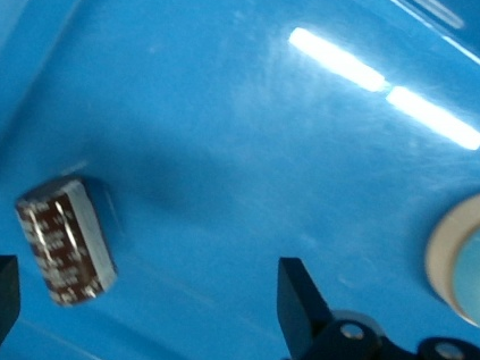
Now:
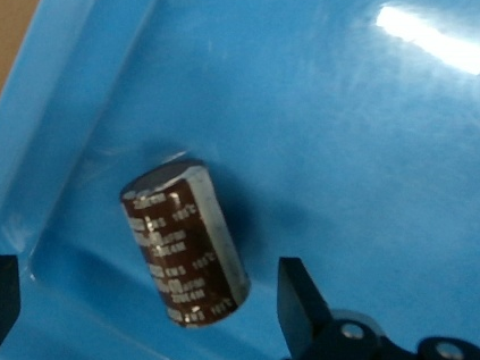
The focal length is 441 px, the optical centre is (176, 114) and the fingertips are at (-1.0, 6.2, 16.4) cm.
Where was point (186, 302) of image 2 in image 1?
[63, 286]
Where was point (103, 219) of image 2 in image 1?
[3, 220]
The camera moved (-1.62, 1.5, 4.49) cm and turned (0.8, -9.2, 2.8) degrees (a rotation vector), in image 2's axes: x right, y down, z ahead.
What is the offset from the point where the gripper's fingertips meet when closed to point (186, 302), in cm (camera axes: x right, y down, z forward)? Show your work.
In image 1: (63, 286)
Lens distortion: small
Without the rotation = (63, 286) rotated by (-0.8, 9.2, -2.8) degrees = (144, 292)
Parallax in x = 144 - 186 = -42 px
Pixels from centre = 144 - 176 = -32 px
Depth = (focal length × move right - pixels from centre × move ahead) / parallax = (441 × (-1.62) - (-32) × 4.49) / (-42) = (-714.42 - (-143.68)) / (-42) = -570.74 / (-42) = 13.6 cm
Right of the camera = (x - centre x) × depth / focal length = (186 - 176) × 13.6 / 441 = 0.3 cm
Down from the camera = (y - centre y) × depth / focal length = (302 - 114) × 13.6 / 441 = 5.8 cm
Offset = (right, down, depth) - fingertips = (0.3, 5.8, 13.6) - (-1.0, 6.2, 16.4) = (1.3, -0.4, -2.8) cm
Would closing now pinch that exact spot? maybe
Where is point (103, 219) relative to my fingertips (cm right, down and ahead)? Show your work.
In image 1: (3, 220)
Lens distortion: small
Without the rotation = (3, 220) rotated by (-0.8, 9.2, -2.8) degrees = (85, 228)
Parallax in x = 85 - 103 = -18 px
Pixels from centre = 85 - 176 = -91 px
Depth = (focal length × move right - pixels from centre × move ahead) / parallax = (441 × (-1.62) - (-91) × 4.49) / (-18) = (-714.42 - (-408.59)) / (-18) = -305.83 / (-18) = 17.0 cm
Right of the camera = (x - centre x) × depth / focal length = (103 - 176) × 17.0 / 441 = -2.8 cm
Down from the camera = (y - centre y) × depth / focal length = (219 - 114) × 17.0 / 441 = 4.0 cm
Offset = (right, down, depth) - fingertips = (-2.8, 4.0, 17.0) - (-1.0, 6.2, 16.4) = (-1.8, -2.2, 0.6) cm
Would closing now pinch that exact spot? no
